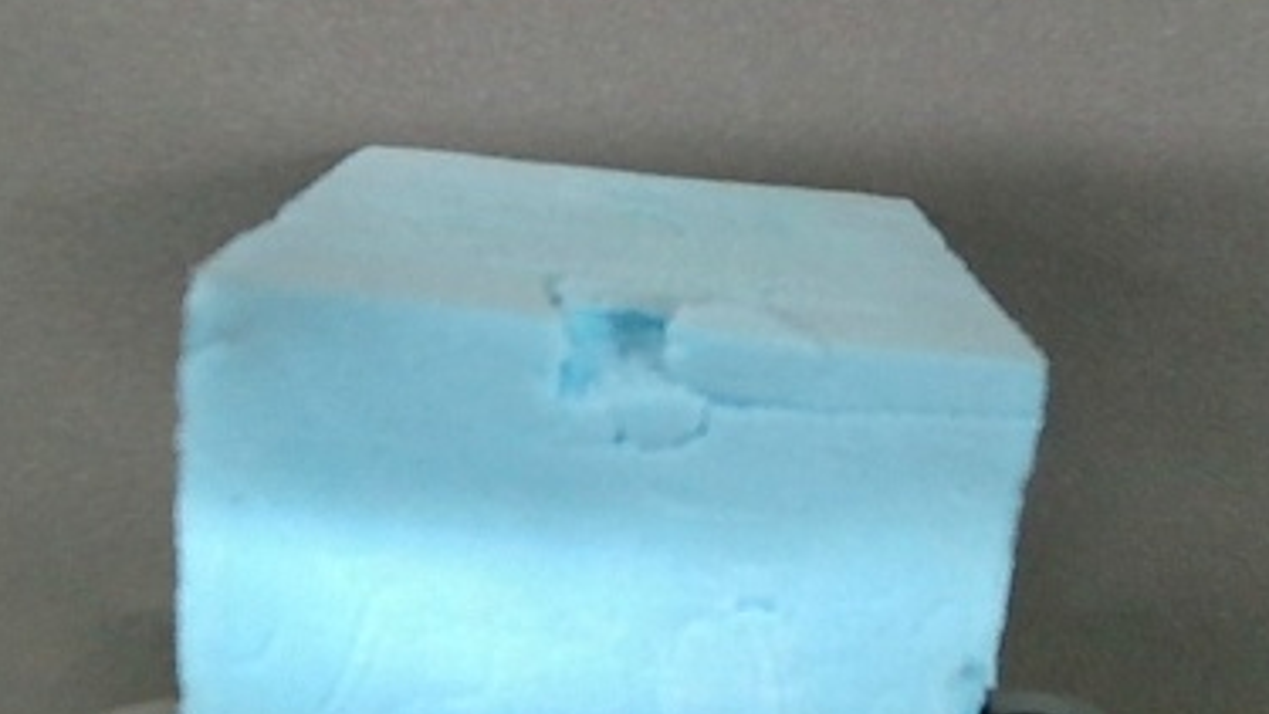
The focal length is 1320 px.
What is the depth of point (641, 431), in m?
0.092
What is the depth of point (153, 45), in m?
0.141
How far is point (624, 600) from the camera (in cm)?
9.4
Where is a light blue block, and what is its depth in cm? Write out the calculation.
Position in the image: (604, 485)
Opposite edges: (181, 563), (1010, 563)
Span in the image = 1010 - 181 = 829 px
True span: about 5.9 cm
Distance = focal length * true span / span in the image = 1320 * 5.9 / 829 = 9.4 cm
